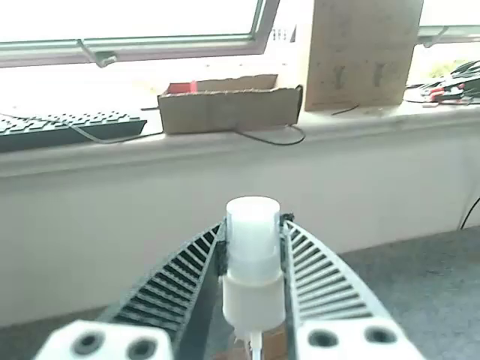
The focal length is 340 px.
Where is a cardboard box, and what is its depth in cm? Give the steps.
Pixel: (247, 103)
Edge pixels: (160, 112), (300, 98)
Apparent span = √((300 − 160)² + (112 − 98)²) = 141 px
Real span ≈ 17.7 cm
Distance from the camera = focal length × real span / apparent span = 340 × 17.7 / 141 = 42.7 cm
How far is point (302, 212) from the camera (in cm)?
58.3
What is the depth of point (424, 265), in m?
0.61
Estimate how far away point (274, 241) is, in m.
0.13
